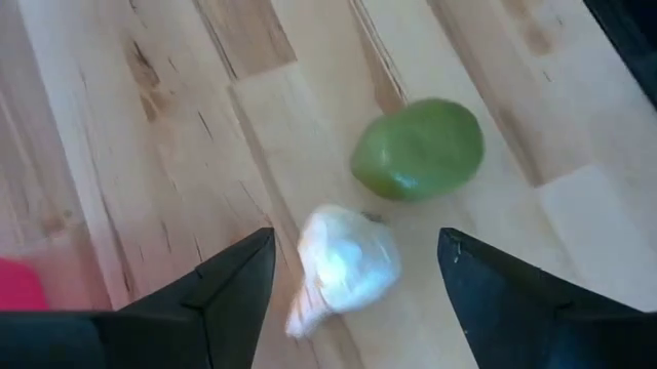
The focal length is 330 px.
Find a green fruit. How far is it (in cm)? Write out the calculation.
Pixel: (418, 154)
Edge pixels: (357, 178), (479, 127)
Span in the image = √((479 − 357)² + (178 − 127)²) = 132 px
True span ≈ 5.7 cm
Distance from the camera = focal length × true span ÷ span in the image = 330 × 5.7 ÷ 132 = 14.2 cm
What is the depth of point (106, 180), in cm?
16.8
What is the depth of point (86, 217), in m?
0.164
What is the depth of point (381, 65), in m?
0.189
